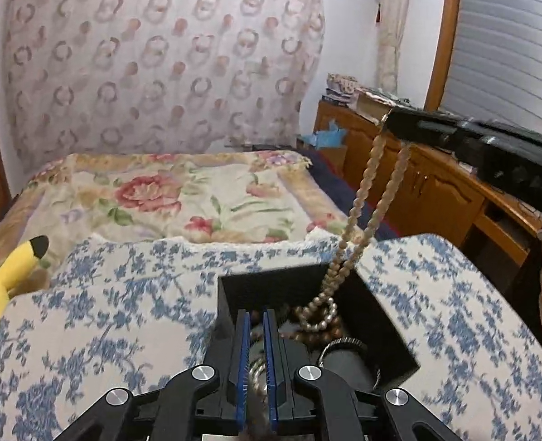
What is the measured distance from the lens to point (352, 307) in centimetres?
25.2

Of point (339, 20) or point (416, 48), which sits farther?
point (339, 20)

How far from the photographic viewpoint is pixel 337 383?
2.74 inches

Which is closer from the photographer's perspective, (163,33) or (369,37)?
(163,33)

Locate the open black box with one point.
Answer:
[372, 316]

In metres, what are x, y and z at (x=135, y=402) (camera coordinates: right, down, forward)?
(-0.038, 0.051, 0.060)

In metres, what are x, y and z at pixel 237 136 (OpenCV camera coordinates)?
(-0.251, -0.642, 2.059)

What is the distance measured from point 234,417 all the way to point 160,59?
197.9 cm

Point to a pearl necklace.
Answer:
[358, 202]

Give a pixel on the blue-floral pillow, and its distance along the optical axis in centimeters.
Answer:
(100,326), 21.2 centimeters

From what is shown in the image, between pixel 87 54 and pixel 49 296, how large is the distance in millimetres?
1829

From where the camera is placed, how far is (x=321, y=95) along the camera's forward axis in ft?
7.023

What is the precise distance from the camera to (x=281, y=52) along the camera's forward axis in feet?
5.835

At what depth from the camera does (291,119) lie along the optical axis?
6.904 ft

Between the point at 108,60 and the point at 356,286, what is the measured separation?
193.6cm

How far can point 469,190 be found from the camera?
111.1cm

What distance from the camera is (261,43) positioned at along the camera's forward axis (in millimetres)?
1706

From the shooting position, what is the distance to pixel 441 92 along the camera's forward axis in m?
1.564

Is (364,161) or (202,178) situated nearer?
(202,178)

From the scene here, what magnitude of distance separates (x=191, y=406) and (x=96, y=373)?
186mm
